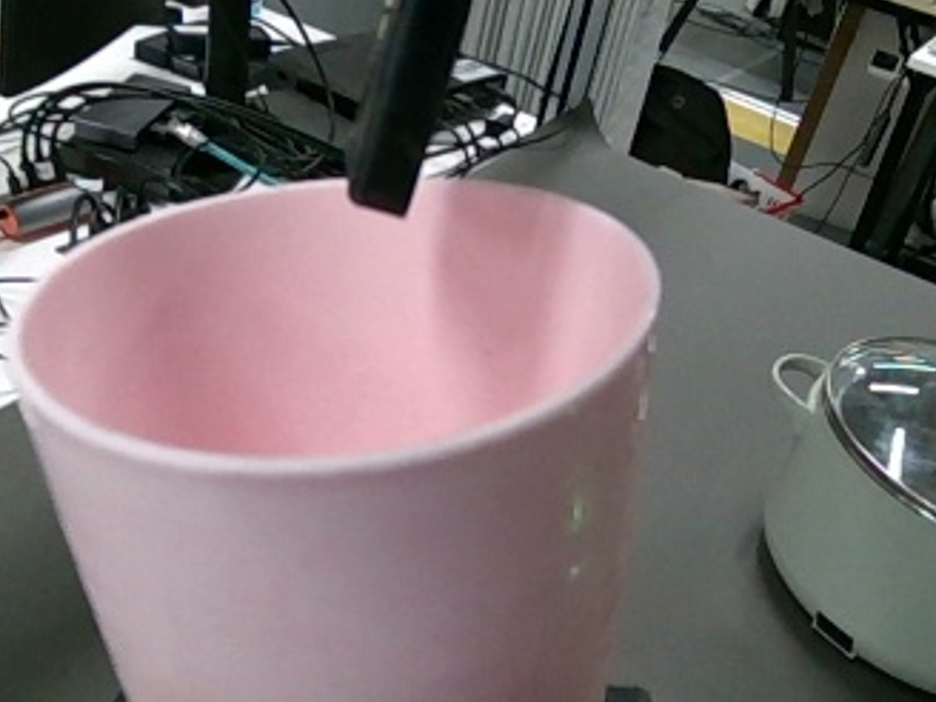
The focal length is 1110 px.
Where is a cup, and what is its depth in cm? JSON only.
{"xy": [335, 429], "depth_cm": 16.1}
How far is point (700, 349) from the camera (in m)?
1.009
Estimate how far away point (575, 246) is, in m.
0.135
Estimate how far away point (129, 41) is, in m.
1.379
